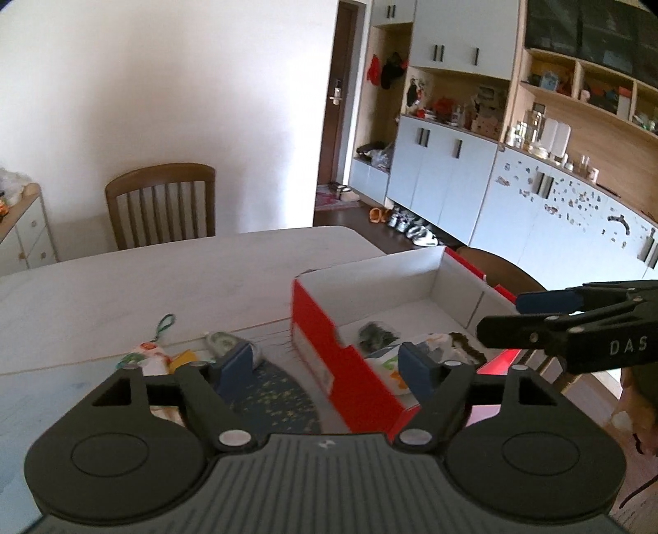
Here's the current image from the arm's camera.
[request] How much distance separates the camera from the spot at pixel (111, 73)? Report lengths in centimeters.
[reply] 74.5
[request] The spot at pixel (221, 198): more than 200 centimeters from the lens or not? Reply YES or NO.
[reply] NO.
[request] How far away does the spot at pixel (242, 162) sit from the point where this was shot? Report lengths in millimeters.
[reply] 1246
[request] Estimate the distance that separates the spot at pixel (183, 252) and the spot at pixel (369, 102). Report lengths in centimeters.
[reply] 293.8
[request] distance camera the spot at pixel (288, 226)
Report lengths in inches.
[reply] 61.1
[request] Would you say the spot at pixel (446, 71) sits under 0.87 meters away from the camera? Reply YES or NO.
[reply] NO.
